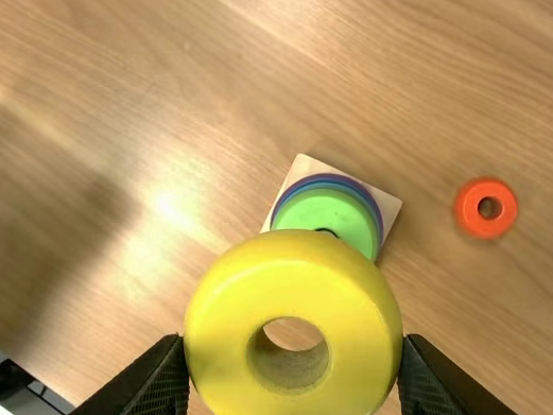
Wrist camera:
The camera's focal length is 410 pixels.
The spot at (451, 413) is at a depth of 66 mm.
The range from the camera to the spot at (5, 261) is 349 mm.
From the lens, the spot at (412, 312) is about 312 mm away.
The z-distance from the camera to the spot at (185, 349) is 92 mm.
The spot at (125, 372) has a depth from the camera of 75 mm.
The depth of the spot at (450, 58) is 303 mm.
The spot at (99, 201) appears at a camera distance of 338 mm.
